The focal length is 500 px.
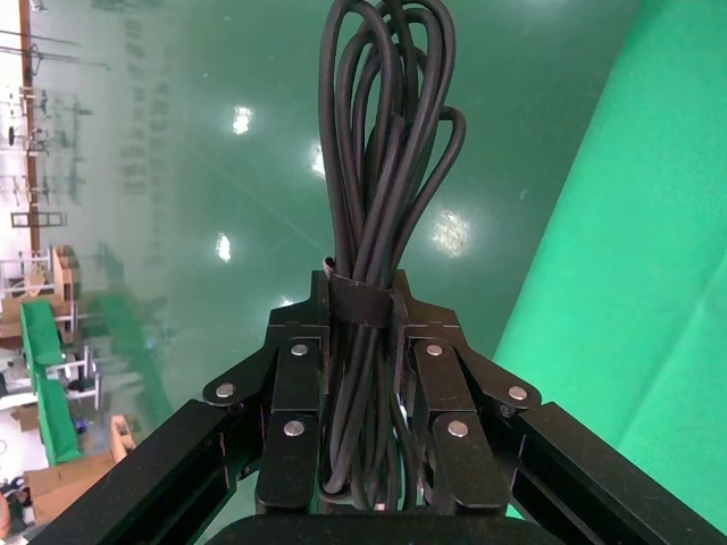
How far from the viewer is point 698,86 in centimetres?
32.1

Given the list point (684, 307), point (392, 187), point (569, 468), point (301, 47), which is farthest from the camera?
point (301, 47)

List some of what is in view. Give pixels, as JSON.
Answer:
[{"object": "cable", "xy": [383, 136]}]

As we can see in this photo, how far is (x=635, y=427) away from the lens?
373 mm

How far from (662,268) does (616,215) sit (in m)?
0.048

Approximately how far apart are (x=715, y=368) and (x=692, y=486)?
87mm

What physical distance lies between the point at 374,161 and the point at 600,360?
314 mm

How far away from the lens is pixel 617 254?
368 mm

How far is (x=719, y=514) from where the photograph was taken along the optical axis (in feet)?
1.113

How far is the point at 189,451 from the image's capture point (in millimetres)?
87

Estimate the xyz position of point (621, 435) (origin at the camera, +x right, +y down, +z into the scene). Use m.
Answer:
(0.193, 0.123, 0.381)

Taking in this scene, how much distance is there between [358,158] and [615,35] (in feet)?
0.983

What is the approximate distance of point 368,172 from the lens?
14.9cm

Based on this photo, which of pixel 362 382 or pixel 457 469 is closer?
pixel 457 469

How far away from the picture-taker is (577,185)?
0.384m

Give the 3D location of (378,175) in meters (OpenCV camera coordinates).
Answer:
(0.004, -0.029, 0.147)

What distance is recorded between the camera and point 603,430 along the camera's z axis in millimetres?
391

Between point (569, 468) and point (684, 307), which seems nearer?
point (569, 468)
